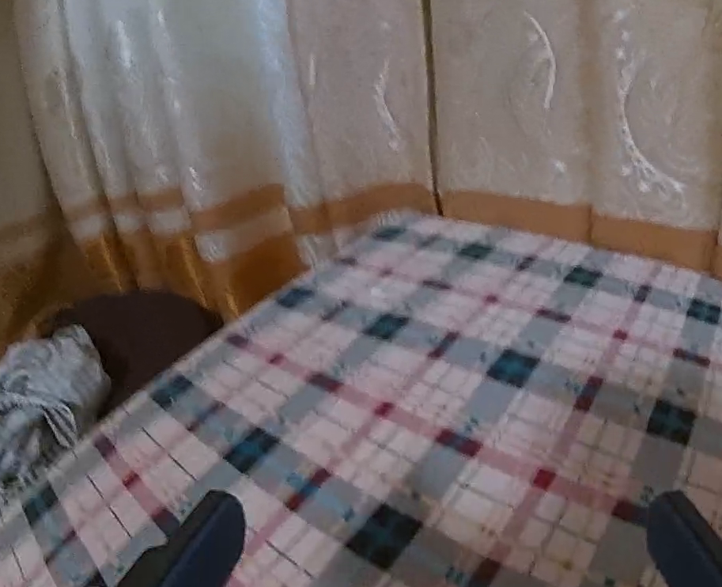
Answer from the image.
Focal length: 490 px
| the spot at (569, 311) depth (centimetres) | 26 |
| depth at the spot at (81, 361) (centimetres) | 55 |
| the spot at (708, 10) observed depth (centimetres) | 19 |
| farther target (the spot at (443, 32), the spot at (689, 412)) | spot at (443, 32) |
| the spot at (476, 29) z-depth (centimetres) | 30 |
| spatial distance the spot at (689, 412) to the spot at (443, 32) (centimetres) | 30 |
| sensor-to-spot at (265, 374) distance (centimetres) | 27 |
